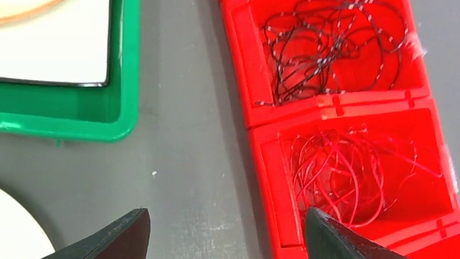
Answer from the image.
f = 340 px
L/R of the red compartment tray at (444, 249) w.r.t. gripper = right
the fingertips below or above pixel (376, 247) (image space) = above
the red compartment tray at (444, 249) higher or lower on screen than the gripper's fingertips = lower
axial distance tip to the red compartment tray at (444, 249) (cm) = 7.2
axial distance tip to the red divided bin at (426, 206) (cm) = 10.7
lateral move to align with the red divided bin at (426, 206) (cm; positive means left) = -19.8
